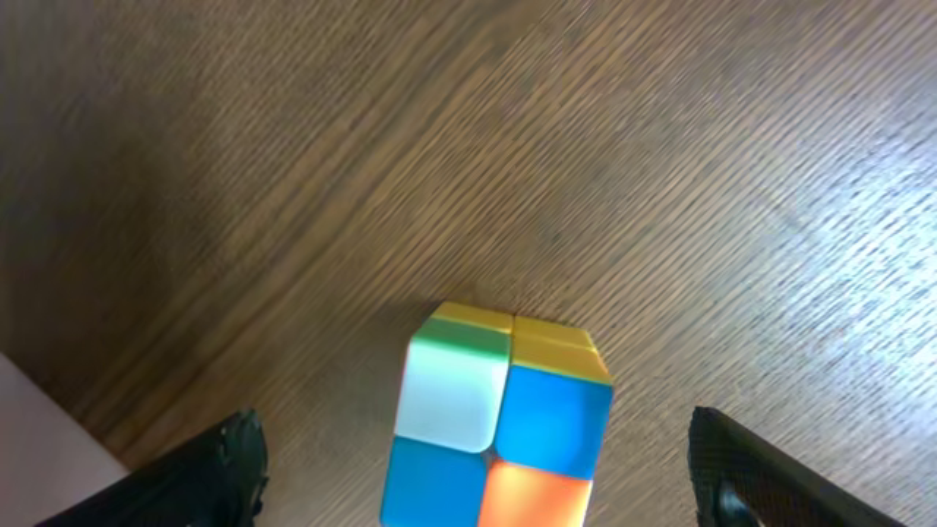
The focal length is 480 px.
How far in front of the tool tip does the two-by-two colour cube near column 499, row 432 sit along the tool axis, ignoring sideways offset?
14 millimetres

